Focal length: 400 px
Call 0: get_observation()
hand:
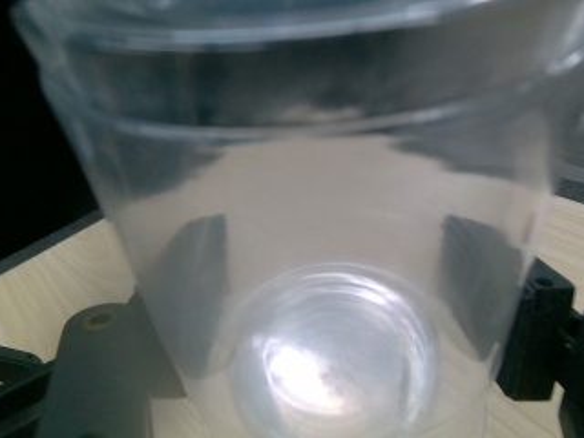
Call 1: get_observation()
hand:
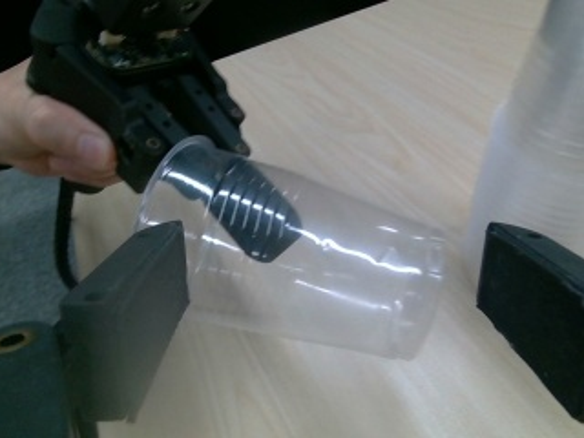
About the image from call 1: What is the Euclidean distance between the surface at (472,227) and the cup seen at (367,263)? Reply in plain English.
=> I get 11.6 centimetres.
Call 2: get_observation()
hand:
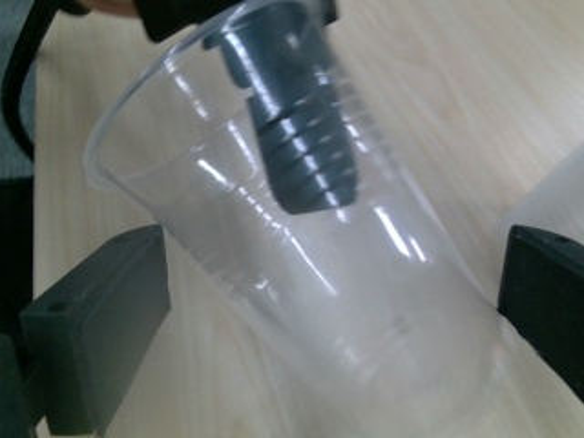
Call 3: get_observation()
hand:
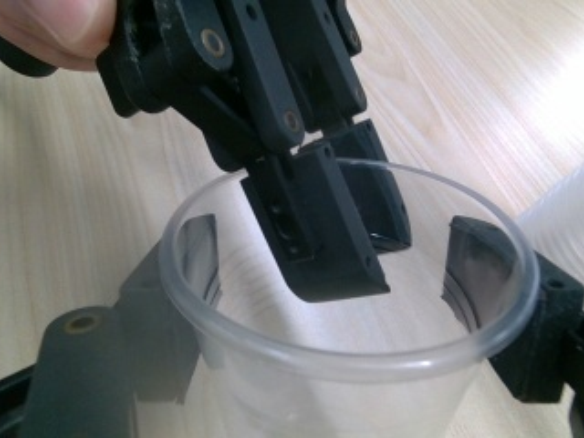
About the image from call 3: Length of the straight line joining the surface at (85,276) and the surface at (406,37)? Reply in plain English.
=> That's roughly 28.3 centimetres.
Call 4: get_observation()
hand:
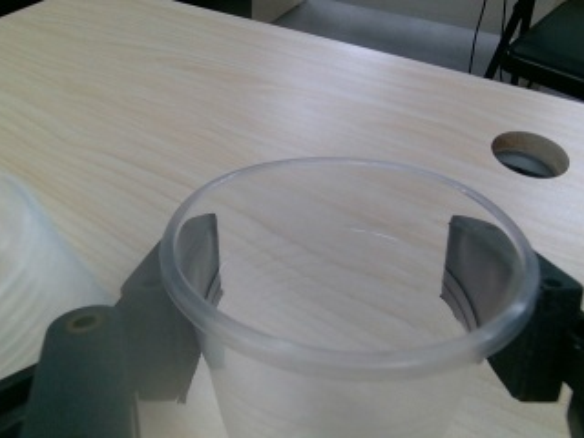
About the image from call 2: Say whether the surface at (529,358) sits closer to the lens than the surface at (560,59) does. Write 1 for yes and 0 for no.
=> 1
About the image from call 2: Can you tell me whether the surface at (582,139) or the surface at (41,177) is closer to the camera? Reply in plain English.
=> The surface at (41,177) is in front.
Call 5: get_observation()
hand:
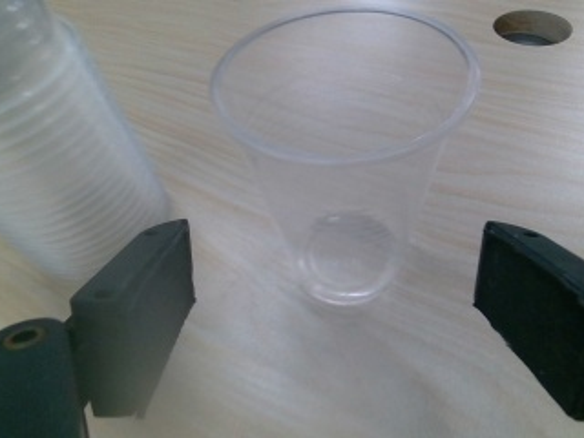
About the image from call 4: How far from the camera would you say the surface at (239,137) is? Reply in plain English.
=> Roughly 28.9 centimetres from the viewpoint.
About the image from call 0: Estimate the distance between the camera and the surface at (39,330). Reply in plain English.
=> Around 35.3 centimetres.
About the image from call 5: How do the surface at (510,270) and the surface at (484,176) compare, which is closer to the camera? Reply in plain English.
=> The surface at (510,270), it seems.
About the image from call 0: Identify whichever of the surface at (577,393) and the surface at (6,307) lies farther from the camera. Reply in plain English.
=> The surface at (6,307), by depth.
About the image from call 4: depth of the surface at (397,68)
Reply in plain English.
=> That's 35.0 centimetres.
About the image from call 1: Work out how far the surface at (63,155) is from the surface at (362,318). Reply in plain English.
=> They're about 13.5 centimetres apart.
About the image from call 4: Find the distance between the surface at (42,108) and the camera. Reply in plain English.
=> Estimated at 32.1 centimetres.
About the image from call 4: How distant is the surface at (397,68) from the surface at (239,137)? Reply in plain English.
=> They're about 16.2 centimetres apart.
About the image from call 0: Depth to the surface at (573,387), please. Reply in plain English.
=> About 6.8 centimetres from the camera.
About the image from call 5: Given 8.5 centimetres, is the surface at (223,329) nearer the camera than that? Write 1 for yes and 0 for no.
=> 0
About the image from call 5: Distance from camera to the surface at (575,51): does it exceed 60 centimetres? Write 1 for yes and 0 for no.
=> 0
